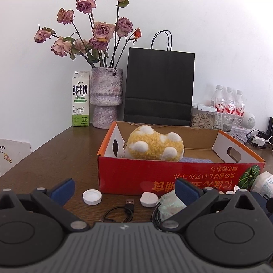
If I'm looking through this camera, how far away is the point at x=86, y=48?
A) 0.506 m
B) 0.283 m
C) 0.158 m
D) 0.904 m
A
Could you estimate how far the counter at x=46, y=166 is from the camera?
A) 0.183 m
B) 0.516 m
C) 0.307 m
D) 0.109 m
C
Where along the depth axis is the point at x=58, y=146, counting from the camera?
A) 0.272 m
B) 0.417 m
B
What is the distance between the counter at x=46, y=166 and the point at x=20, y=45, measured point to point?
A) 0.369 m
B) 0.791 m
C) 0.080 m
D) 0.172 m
B
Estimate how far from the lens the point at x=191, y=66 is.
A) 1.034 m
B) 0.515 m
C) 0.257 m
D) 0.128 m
B
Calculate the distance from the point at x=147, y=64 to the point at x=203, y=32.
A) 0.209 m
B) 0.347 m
B
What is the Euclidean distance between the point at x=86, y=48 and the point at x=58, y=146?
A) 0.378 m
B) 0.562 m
A
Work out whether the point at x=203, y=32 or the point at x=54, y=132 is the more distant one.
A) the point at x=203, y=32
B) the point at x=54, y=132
B
